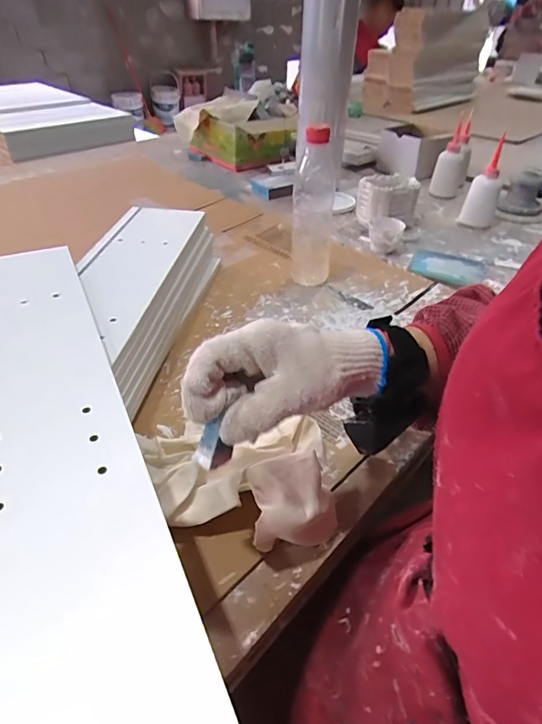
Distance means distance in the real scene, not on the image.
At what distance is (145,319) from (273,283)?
277 mm

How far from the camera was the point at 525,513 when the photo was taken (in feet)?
0.44

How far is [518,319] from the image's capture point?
0.17 meters

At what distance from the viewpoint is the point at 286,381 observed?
0.28 m

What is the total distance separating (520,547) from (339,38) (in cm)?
102.4

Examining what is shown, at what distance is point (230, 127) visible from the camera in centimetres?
112.0

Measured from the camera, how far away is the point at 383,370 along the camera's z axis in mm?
314

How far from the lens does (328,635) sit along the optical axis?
39.7 centimetres

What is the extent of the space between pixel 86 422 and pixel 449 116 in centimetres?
218.9

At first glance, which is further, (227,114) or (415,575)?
(227,114)

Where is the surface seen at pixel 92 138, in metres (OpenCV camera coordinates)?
(-0.771, -0.963, 1.903)

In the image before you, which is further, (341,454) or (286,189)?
(286,189)

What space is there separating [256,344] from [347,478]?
0.688ft

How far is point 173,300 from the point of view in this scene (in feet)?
1.87

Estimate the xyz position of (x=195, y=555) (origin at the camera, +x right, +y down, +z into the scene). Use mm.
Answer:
(-61, 156, 358)

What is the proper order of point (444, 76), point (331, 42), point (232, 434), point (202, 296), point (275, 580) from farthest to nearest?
point (444, 76)
point (331, 42)
point (202, 296)
point (275, 580)
point (232, 434)

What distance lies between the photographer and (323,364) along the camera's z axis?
0.29 m

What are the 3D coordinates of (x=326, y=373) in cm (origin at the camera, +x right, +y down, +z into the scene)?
(3.6, 0.7, 28.5)

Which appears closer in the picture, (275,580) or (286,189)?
(275,580)

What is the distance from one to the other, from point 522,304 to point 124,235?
22.19 inches

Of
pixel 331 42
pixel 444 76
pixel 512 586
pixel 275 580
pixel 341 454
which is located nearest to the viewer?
pixel 512 586

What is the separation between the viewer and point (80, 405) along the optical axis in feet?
1.15

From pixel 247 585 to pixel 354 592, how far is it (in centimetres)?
12.1
